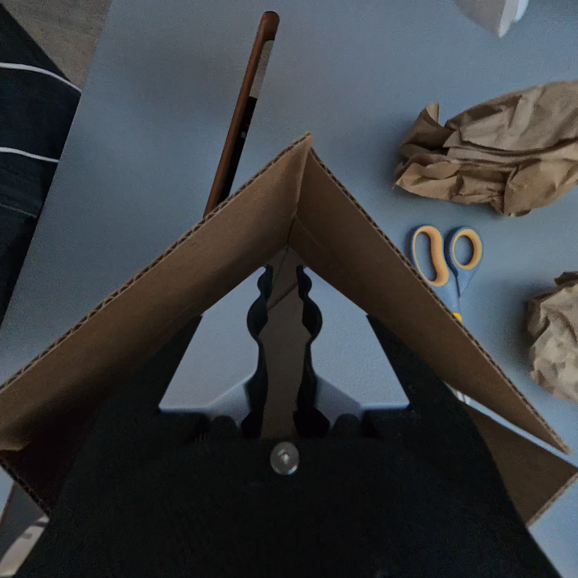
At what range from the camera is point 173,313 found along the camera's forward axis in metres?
0.14

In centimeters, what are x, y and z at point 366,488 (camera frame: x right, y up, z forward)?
(1.5, -3.8, 4.6)

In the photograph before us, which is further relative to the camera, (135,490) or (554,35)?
(554,35)

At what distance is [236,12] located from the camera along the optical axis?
272 mm

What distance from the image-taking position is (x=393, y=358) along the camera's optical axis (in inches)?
3.03

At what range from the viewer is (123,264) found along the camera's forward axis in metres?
0.26

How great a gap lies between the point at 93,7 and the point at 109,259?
59.40 inches

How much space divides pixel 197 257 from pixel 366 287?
94 millimetres

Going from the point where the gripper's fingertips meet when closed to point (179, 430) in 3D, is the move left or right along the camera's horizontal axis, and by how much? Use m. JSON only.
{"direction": "left", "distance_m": 0.025}

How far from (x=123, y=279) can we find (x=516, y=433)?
12.76 inches

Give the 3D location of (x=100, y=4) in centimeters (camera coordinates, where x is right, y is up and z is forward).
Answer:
(-78.9, 119.0, 101.4)

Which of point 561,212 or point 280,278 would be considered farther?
point 561,212

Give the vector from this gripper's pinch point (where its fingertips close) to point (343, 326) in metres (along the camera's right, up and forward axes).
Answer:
(0.022, -0.027, -0.063)

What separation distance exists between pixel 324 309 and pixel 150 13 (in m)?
0.39

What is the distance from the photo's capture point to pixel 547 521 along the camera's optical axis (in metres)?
0.28

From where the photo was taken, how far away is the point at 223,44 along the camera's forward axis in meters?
0.27

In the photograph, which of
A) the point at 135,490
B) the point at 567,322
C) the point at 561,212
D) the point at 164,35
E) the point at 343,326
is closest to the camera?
the point at 135,490

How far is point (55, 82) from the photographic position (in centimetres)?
24.8

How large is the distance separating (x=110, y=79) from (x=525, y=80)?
18.78 inches

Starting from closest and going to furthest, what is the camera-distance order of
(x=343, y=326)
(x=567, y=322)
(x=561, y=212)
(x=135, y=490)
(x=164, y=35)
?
(x=135, y=490), (x=343, y=326), (x=567, y=322), (x=164, y=35), (x=561, y=212)

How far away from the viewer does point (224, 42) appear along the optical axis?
0.27 metres

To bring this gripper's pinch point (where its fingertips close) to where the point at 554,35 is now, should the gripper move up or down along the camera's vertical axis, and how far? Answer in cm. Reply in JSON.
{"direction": "up", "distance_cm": 29.5}

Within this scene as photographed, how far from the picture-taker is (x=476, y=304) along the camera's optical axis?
0.915ft

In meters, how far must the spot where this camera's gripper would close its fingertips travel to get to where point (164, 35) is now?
0.32

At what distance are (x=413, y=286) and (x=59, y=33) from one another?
1704 mm

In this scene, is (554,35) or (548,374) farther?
(554,35)

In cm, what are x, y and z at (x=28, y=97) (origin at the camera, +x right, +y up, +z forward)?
(-24.2, 17.8, 22.5)
